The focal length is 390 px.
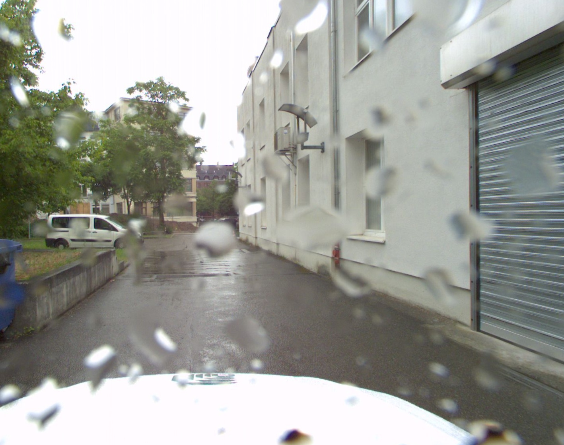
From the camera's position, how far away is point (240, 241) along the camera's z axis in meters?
23.8

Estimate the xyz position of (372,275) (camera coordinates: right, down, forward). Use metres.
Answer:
(1.72, 1.07, 8.47)

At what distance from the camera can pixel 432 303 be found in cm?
667

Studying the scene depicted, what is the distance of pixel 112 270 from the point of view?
980cm

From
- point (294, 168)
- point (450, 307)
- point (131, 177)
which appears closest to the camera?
point (450, 307)

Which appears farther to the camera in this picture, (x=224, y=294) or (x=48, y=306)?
(x=224, y=294)

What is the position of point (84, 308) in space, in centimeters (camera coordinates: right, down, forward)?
(-344, 148, 611)

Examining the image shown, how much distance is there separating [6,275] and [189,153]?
117ft

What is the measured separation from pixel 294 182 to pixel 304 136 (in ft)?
9.56

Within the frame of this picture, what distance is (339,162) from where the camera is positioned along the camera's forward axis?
9.90 metres

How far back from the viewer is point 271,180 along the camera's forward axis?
15727 millimetres

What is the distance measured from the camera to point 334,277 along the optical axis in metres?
10.1

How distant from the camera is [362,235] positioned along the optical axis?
9547 millimetres

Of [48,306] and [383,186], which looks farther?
[383,186]

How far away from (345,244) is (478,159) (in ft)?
13.9

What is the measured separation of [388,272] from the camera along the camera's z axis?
25.8 ft

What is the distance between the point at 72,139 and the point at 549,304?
1058 centimetres

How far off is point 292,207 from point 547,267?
893 cm

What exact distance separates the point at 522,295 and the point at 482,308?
0.66 meters

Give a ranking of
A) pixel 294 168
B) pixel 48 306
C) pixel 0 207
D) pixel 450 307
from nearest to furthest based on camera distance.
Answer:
pixel 48 306 → pixel 450 307 → pixel 0 207 → pixel 294 168

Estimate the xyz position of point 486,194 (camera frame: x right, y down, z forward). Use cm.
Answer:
(241, -34, 546)

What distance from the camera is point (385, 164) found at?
25.7 feet
